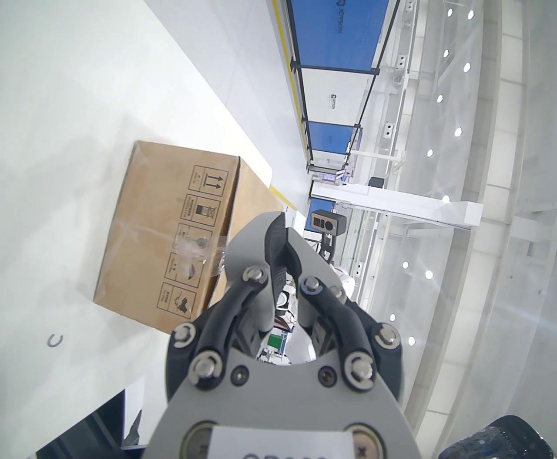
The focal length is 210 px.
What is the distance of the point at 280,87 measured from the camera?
2.60 meters

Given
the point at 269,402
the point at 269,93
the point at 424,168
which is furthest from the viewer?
the point at 424,168

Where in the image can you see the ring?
(55, 341)

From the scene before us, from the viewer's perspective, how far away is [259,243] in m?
0.10

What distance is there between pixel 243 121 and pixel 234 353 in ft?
7.20

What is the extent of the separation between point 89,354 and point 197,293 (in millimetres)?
215

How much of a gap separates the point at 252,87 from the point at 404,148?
5.36 meters

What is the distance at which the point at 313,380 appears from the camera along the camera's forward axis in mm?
57

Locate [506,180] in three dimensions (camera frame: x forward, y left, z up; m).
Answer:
(3.988, -4.642, 1.012)

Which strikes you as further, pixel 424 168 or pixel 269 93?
pixel 424 168

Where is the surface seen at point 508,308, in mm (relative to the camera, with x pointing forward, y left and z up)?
(3810, -4537, -1611)

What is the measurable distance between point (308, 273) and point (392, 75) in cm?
700.7

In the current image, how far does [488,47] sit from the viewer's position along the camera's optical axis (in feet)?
12.97

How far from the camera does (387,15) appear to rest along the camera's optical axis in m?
1.80

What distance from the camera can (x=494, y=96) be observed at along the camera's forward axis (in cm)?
393.8

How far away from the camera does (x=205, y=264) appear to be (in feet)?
0.78

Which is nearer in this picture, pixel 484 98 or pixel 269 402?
pixel 269 402

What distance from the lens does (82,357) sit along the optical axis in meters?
0.27
